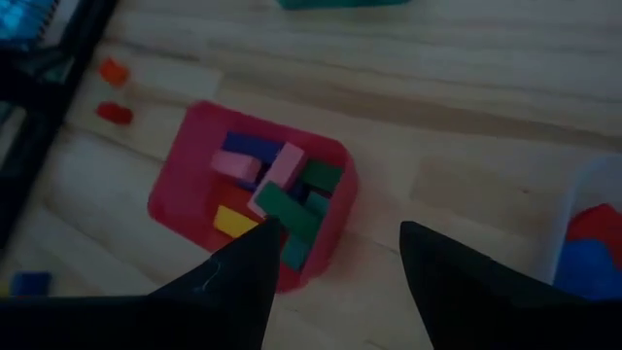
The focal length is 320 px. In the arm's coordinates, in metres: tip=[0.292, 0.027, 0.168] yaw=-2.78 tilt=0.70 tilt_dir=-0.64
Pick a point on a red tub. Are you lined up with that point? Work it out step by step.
Red tub: pixel (185, 198)
Going straight down, the gripper lands at: (414, 239)
Error right in the image ≈ -0.231 m
Error up in the image ≈ 0.043 m
Image right, in the arm's axes = (cos(yaw), sin(yaw)) = (cos(-2.78), sin(-2.78)) = (-0.935, -0.354)
Image up, in the arm's axes = (-sin(yaw), cos(yaw)) = (0.354, -0.935)
Move = error right × image right + error up × image up = -0.231 × (-0.935, -0.354) + 0.043 × (0.354, -0.935) = (0.231, 0.042) m
New position = tip + move = (0.292, 0.027) + (0.231, 0.042) = (0.523, 0.069) m
Length of the move = √(0.231² + 0.042²) = 0.235 m
Lined up (within 0.02 m)? 0.235 ≥ 0.02, so no
